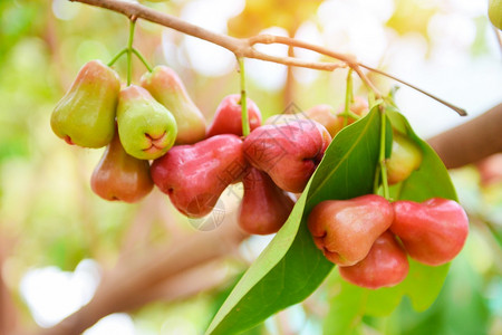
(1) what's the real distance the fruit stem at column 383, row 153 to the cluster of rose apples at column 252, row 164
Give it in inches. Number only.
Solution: 2.9
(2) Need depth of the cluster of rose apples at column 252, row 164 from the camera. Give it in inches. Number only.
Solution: 19.0
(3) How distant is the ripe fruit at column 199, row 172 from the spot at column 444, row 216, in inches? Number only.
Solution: 5.4
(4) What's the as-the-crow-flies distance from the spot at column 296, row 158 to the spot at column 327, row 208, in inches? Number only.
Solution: 1.2
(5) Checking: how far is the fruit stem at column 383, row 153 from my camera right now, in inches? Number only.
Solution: 19.2
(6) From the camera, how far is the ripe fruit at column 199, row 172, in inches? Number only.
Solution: 18.7
